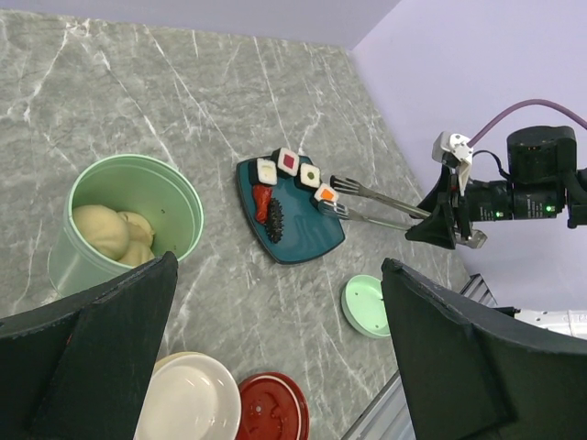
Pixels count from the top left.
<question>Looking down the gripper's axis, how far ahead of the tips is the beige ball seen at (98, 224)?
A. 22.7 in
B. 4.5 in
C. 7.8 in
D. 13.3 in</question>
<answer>B.</answer>
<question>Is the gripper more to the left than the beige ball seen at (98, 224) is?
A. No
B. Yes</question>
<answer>A.</answer>
